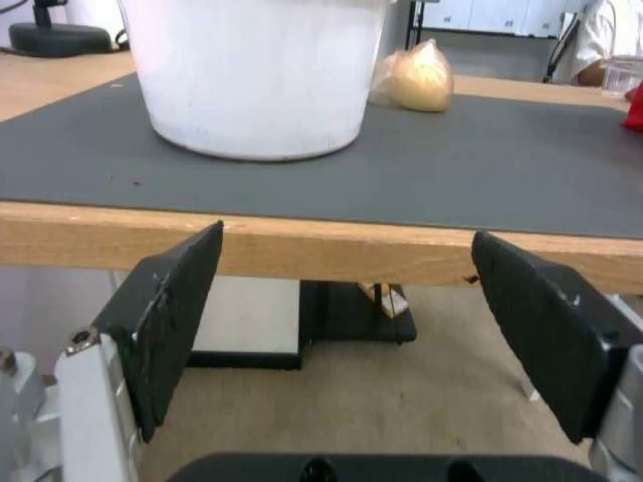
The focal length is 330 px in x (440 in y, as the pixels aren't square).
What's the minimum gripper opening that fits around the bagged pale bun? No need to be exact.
Approximately 8 cm.

